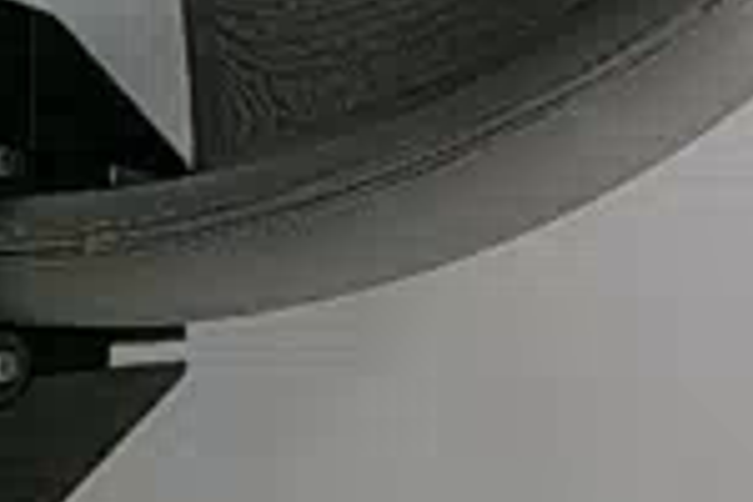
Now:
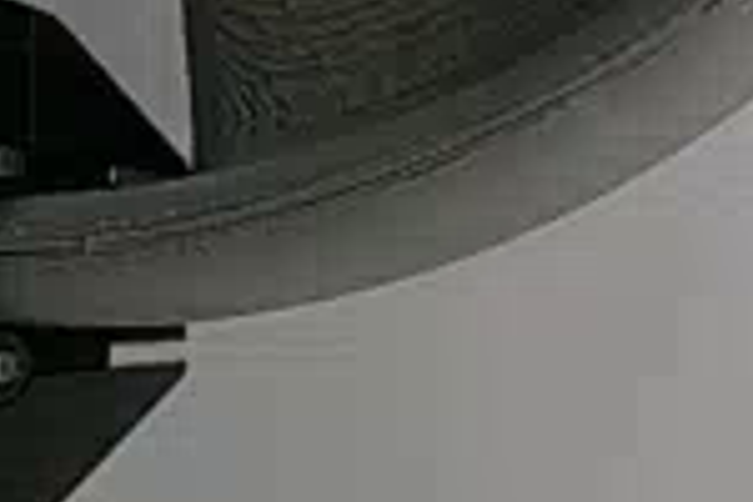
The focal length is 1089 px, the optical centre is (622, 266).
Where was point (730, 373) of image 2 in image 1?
out of view
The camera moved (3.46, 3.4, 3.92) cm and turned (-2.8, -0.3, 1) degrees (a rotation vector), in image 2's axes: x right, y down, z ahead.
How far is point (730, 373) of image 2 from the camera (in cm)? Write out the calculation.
Match in image 1: out of view, so can't triangulate
Depth: about 25.8 cm
